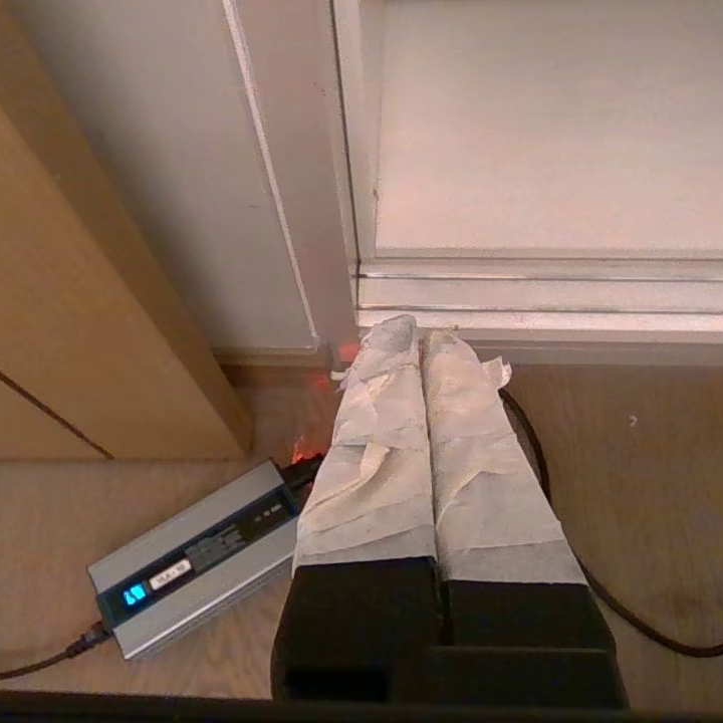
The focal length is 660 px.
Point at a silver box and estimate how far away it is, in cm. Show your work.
Pixel: (200, 556)
Opposite edges: (184, 510), (237, 599)
Size in the image = √((237 - 184)² + (599 - 510)²) = 104 px
Physical size ≈ 9.6 cm
Distance from the camera = focal length · physical size / size in the image = 660 · 9.6 / 104 = 60.9 cm
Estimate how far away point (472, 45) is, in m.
0.839
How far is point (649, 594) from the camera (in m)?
0.626
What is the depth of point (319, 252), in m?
0.543
